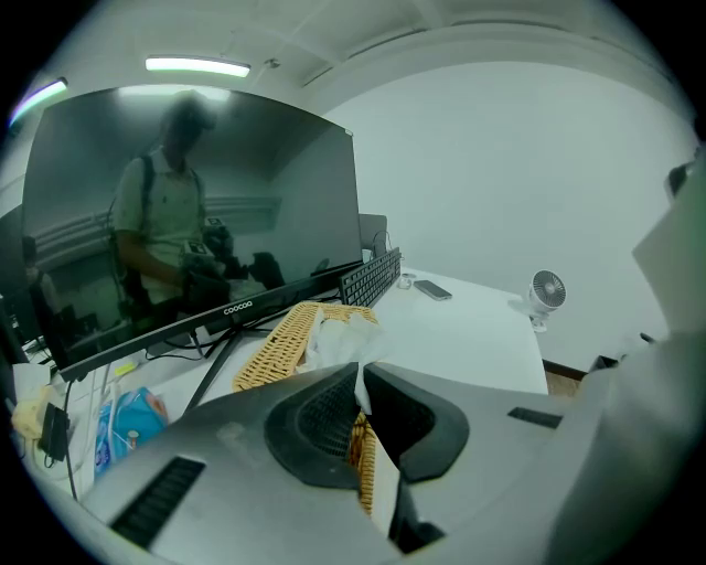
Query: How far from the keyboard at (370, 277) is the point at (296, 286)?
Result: Around 19.4 centimeters, point to point.
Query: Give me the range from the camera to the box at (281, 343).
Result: Maybe 17.6 centimeters.
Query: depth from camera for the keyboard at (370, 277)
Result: Around 41.9 centimeters.
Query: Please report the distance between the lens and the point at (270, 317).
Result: 38.7 centimeters or so.
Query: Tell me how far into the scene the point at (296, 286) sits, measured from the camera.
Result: About 29.0 centimeters from the camera.
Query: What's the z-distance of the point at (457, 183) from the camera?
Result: I'd estimate 56.2 centimeters.
